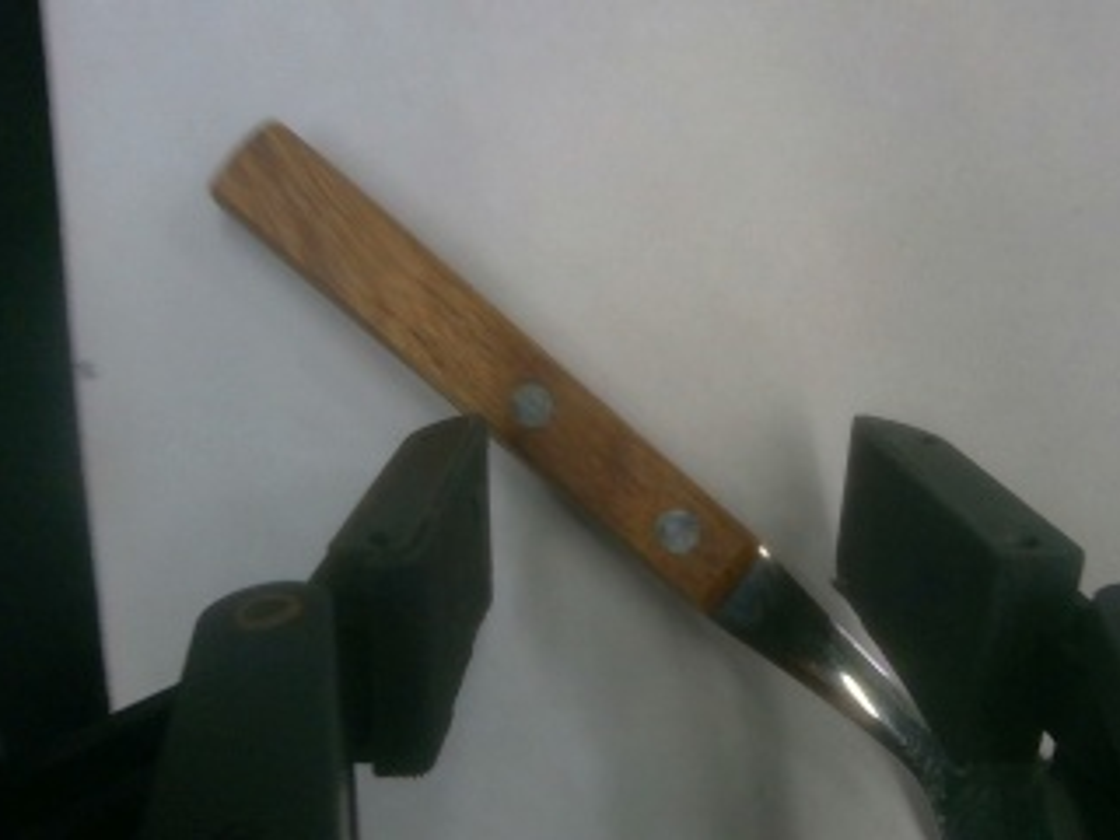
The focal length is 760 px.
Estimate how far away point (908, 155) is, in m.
0.124
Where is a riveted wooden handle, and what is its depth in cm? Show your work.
Position in the image: (285, 194)
Endpoints: (238, 151), (734, 583)
Size in the image = √((734 − 238)² + (583 − 151)²) = 658 px
Real size ≈ 9.6 cm
Depth = focal length × real size ÷ size in the image = 760 × 9.6 ÷ 658 = 11.1 cm
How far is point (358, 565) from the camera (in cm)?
6.6
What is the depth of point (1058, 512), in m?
0.118
